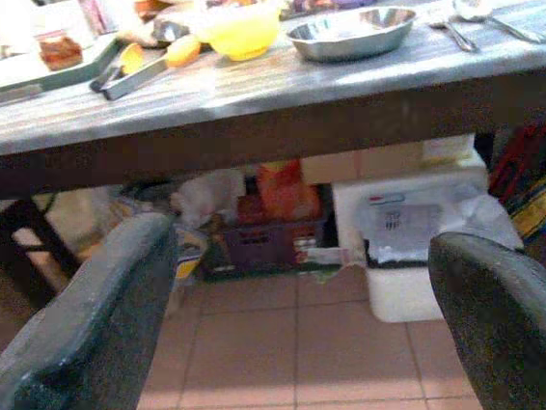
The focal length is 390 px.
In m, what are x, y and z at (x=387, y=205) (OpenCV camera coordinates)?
(0.280, 0.000, 0.956)

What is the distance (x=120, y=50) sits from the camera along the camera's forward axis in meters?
0.83

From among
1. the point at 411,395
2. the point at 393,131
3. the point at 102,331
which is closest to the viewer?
the point at 102,331

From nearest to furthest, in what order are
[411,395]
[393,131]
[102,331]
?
[102,331] → [393,131] → [411,395]

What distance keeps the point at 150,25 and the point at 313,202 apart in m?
0.59

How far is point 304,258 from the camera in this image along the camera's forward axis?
1164 mm

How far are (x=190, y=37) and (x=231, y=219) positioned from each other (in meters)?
0.63

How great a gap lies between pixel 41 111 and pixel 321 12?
529 mm

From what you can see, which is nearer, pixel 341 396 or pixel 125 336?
pixel 125 336

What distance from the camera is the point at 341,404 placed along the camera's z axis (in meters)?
0.87

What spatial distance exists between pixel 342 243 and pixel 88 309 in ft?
3.47

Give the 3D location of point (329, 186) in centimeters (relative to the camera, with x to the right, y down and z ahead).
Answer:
(15.8, -5.1, 109.8)

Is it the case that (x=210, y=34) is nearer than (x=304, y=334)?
Yes

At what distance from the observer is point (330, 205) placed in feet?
3.62

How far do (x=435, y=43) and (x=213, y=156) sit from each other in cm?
29.3

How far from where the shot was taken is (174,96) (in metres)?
0.48

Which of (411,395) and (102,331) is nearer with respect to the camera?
(102,331)

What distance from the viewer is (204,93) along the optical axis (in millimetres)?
471

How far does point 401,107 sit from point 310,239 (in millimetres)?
725

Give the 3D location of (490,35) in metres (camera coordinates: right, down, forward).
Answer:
(0.248, -0.193, 0.445)

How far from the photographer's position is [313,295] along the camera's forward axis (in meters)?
1.13

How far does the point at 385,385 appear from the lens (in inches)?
34.74

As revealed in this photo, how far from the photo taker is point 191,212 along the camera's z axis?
1099 mm
